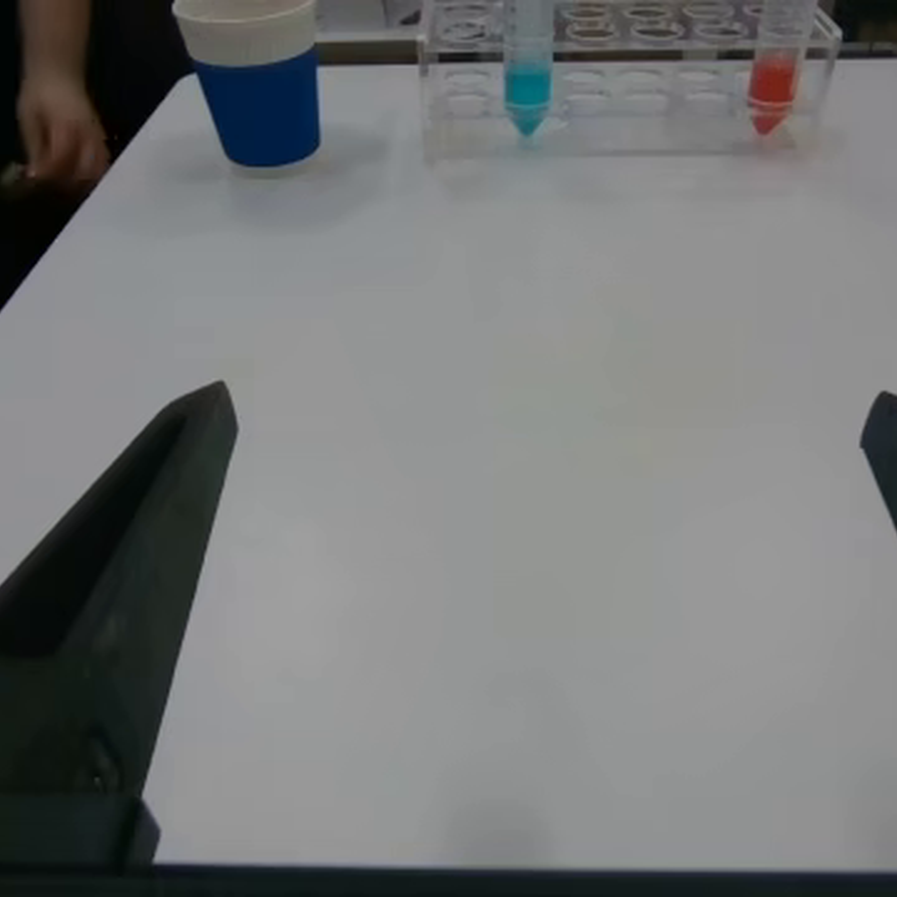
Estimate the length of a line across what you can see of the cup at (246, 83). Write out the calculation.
True size ≈ 6.1 cm
Endpoints: (203, 85), (315, 81)
Size in the image = √((315 - 203)² + (85 - 81)²) = 112 px
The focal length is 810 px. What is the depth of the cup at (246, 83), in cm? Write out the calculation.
Distance = focal length × true size / size in the image = 810 × 6.1 / 112 = 44.1 cm
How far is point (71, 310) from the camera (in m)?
0.387
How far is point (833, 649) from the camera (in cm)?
25.2
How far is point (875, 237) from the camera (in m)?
0.425
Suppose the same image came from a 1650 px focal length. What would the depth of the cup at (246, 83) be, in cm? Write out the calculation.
Distance = focal length × true size / size in the image = 1650 × 6.1 / 112 = 89.9 cm
